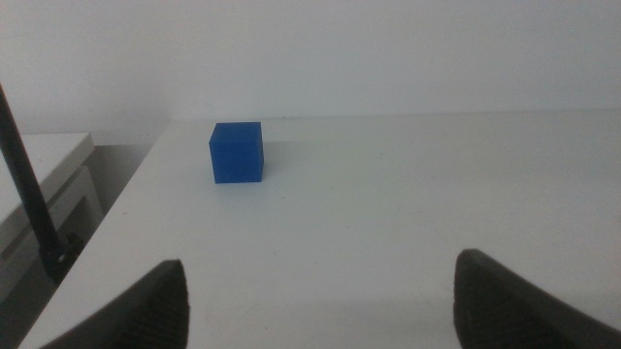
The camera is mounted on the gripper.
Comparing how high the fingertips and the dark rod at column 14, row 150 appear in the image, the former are lower.
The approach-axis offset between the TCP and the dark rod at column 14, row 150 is 303 mm.
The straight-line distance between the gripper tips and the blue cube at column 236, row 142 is 364 mm.
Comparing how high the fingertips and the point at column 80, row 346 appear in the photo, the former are higher.
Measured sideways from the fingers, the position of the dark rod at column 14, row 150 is 286 mm left.
